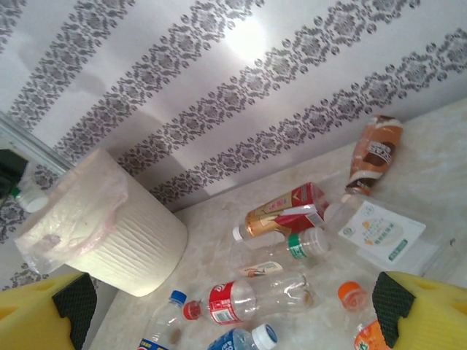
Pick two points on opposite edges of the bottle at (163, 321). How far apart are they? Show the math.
True span ≈ 6.3 cm
Edge pixels: (151, 317), (182, 329)
Span in pixels = √((182 - 151)² + (329 - 317)²) = 33 px
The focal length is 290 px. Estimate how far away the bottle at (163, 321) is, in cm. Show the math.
Depth = focal length × true span / span in pixels = 290 × 6.3 / 33 = 55.4 cm
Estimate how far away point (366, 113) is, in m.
0.538
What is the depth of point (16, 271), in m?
0.701
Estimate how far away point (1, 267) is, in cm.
68.1
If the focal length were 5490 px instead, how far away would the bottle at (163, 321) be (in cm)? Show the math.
Depth = focal length × true span / span in pixels = 5490 × 6.3 / 33 = 1048.1 cm
